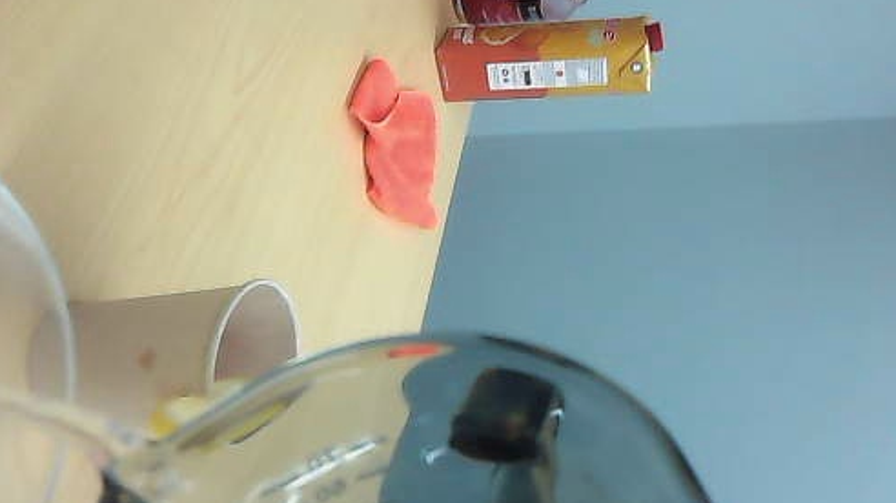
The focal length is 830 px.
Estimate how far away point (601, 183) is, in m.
2.431
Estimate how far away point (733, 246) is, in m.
2.188
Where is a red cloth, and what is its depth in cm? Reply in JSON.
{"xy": [399, 119], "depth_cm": 73.0}
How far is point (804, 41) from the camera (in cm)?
222.4
